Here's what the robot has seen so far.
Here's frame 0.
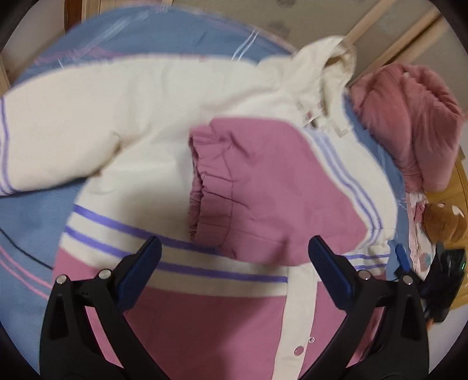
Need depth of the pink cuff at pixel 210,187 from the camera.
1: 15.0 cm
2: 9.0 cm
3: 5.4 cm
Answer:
1
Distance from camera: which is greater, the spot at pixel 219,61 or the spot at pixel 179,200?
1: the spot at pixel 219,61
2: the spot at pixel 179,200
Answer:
1
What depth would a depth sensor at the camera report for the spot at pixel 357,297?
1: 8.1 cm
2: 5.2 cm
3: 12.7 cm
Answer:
2
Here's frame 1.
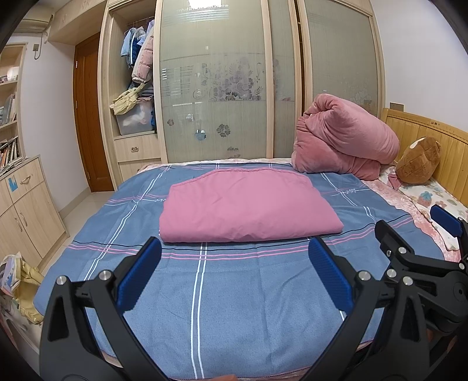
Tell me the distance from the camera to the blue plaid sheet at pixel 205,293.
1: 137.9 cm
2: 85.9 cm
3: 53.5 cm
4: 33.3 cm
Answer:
4
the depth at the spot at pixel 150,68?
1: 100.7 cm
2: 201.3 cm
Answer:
1
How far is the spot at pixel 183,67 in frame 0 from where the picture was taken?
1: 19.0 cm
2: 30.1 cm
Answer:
1
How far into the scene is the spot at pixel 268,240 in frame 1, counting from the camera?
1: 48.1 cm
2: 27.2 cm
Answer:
1
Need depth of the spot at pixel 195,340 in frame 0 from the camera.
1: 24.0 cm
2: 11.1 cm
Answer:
2
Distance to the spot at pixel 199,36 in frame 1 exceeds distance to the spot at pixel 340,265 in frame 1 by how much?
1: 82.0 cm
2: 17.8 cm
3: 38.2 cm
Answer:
1
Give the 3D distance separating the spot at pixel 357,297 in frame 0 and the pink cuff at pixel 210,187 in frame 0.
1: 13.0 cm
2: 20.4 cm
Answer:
1
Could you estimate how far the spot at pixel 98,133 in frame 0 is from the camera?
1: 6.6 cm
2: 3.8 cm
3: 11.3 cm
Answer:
3
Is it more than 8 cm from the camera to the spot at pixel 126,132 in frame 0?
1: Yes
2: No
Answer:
1
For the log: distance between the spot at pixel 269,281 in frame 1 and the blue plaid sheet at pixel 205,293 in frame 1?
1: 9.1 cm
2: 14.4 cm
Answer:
2
